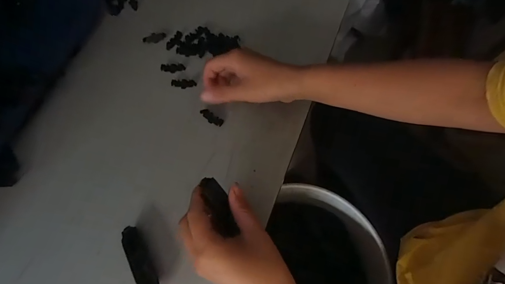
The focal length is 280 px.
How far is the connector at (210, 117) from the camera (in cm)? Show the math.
Edges: (200, 110), (222, 125)
Real size ≈ 3.5 cm
Apparent size = √((222 - 200)² + (125 - 110)²) = 27 px
Depth = focal length × real size / apparent size = 280 × 3.5 / 27 = 36.3 cm
